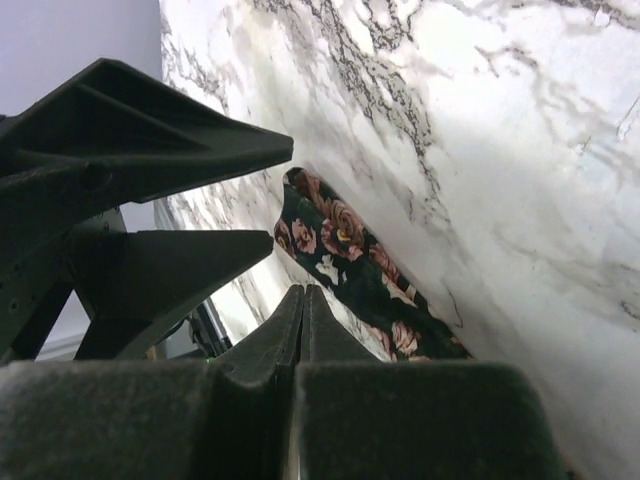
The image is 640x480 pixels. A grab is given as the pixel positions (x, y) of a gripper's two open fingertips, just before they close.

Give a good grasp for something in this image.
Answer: [[343, 315], [391, 208]]

